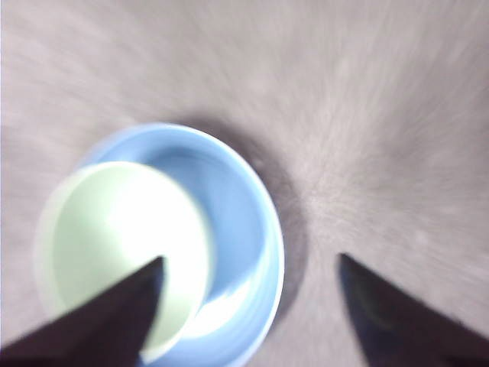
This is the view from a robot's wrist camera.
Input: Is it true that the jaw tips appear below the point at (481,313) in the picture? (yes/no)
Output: no
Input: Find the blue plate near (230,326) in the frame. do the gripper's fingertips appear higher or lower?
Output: higher
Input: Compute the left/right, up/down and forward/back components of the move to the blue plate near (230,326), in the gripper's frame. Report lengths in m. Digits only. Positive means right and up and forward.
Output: [-0.016, -0.127, 0.103]
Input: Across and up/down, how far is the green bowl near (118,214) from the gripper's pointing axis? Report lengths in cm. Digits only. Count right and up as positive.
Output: [-10.9, -5.5]
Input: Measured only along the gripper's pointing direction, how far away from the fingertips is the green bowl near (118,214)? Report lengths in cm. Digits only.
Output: 15.1
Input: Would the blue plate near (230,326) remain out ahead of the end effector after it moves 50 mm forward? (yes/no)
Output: yes
